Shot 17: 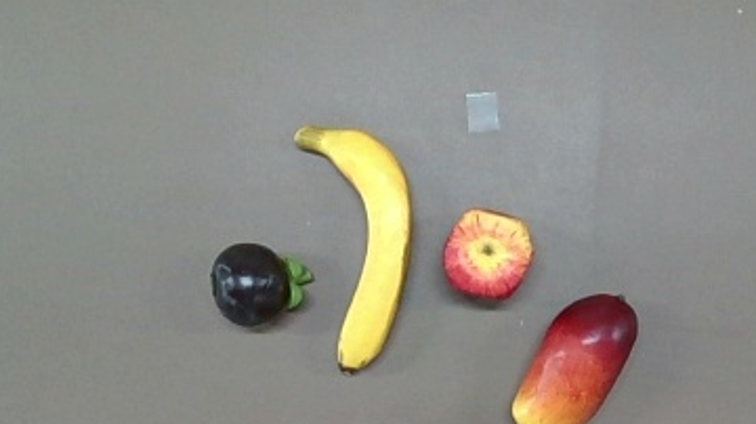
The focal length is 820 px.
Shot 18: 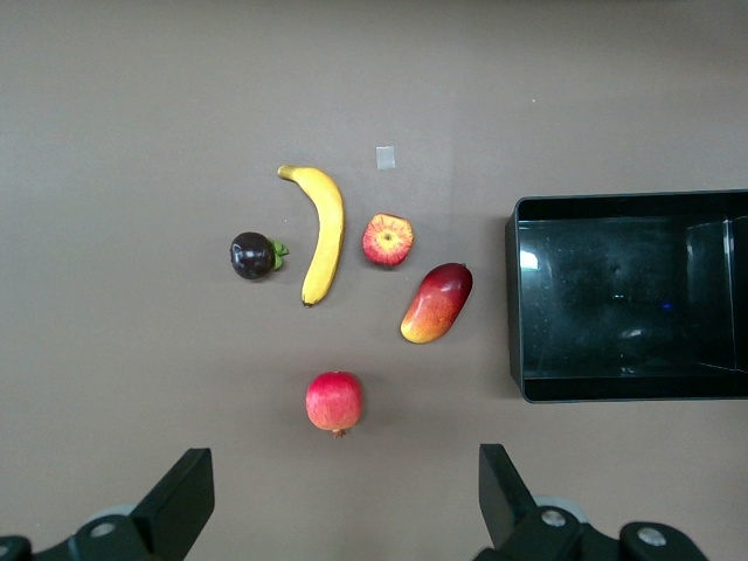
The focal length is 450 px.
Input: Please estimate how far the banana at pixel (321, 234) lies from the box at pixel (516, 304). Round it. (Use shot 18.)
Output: ~10 in.
